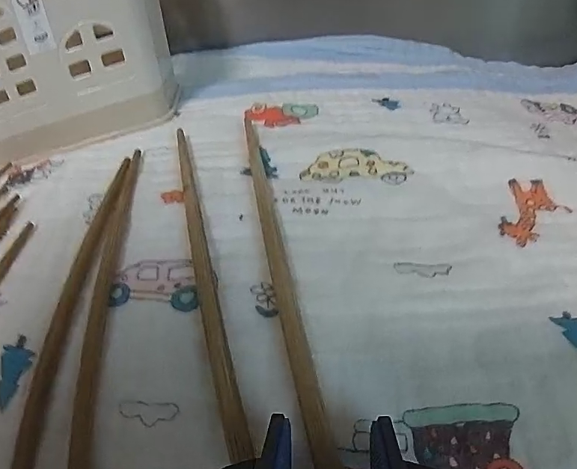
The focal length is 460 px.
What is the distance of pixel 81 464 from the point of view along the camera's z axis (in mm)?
123

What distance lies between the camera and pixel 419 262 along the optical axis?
17.3 centimetres

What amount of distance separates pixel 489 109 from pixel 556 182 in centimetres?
8.1

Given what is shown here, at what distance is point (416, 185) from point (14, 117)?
0.842ft

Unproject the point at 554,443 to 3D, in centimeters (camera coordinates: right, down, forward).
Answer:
(8.0, 6.0, 11.1)

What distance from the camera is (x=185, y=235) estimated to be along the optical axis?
200 mm

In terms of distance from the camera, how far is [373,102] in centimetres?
27.9

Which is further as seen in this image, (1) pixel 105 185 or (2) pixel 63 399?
(1) pixel 105 185

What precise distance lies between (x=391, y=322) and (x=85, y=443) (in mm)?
112

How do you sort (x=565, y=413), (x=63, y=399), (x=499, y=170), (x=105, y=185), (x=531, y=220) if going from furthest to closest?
(x=105, y=185) > (x=499, y=170) > (x=531, y=220) > (x=63, y=399) > (x=565, y=413)

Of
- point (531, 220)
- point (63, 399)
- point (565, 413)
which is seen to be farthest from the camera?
point (531, 220)

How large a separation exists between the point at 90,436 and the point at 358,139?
192 mm

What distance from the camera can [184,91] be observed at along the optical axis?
1.055 ft

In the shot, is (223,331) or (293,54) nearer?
(223,331)

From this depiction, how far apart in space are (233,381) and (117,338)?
2.03 inches

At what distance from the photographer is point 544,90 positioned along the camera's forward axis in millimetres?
287

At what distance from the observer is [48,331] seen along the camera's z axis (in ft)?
0.54

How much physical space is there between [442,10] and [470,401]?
317mm

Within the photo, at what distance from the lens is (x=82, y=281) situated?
18.6cm

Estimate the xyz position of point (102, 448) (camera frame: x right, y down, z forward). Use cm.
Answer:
(-6.2, 6.6, 12.9)

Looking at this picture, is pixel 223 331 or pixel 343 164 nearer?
pixel 223 331

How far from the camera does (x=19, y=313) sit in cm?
17.7

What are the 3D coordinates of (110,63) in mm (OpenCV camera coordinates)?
(-110, -108, 257)
